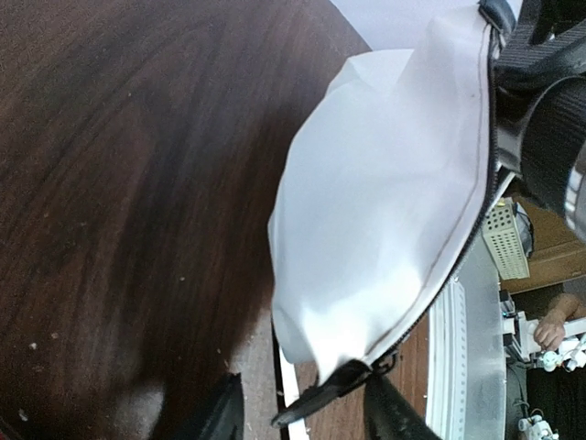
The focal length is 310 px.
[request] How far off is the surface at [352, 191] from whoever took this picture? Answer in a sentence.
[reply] The camera is separated from the surface at [352, 191] by 0.087 metres.
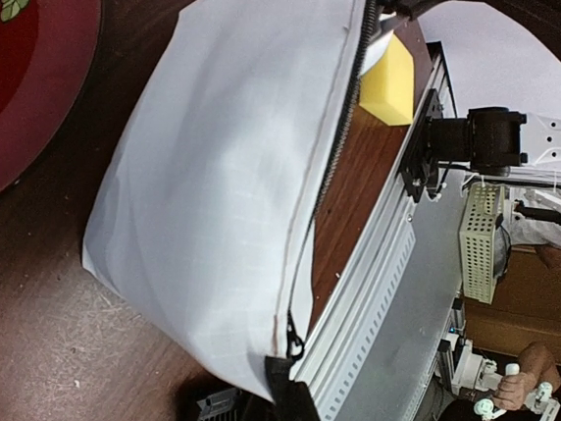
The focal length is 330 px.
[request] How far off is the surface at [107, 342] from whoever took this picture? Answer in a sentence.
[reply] The camera is separated from the surface at [107, 342] by 0.143 metres.
